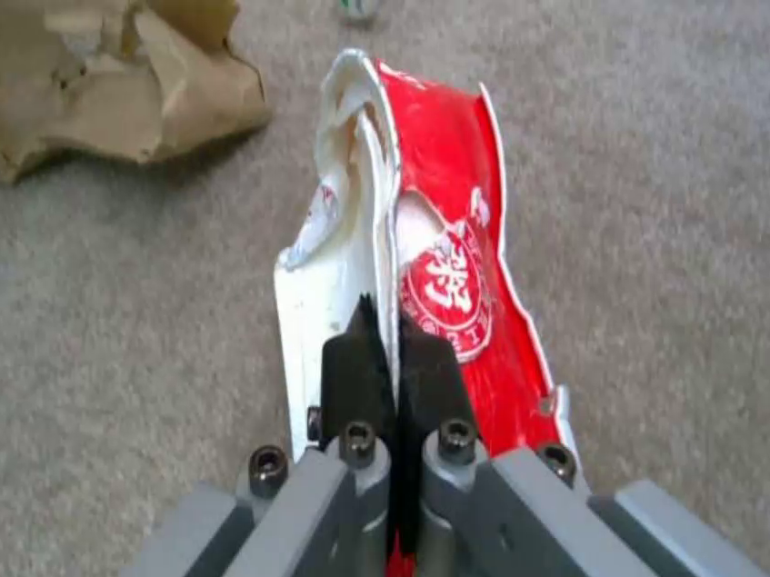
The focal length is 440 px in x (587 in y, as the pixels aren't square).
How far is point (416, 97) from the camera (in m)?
0.16
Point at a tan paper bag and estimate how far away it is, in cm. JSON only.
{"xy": [133, 80], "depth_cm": 21.3}
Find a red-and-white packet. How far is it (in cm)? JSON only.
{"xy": [369, 214], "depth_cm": 14.0}
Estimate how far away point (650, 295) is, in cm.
18.4
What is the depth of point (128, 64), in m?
0.21
